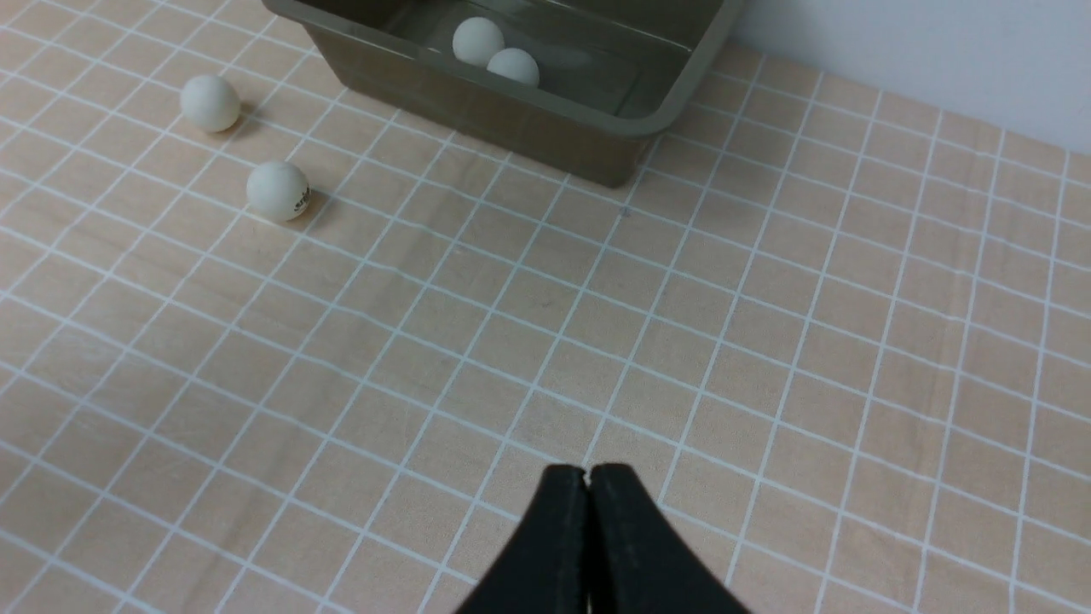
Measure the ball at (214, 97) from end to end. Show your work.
Actual size: about 3.8 cm
Endpoints: (191, 121), (229, 83)
Apparent size = sqrt((229 - 191)^2 + (121 - 83)^2) = 54 px
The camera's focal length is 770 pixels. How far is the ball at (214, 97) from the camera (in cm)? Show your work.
Depth = focal length * actual size / apparent size = 770 * 3.8 / 54 = 54.2 cm
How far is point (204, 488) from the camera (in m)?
0.44
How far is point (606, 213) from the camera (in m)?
0.55
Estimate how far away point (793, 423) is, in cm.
47.0
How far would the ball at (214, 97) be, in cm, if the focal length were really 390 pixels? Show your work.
Depth = focal length * actual size / apparent size = 390 * 3.8 / 54 = 27.4 cm
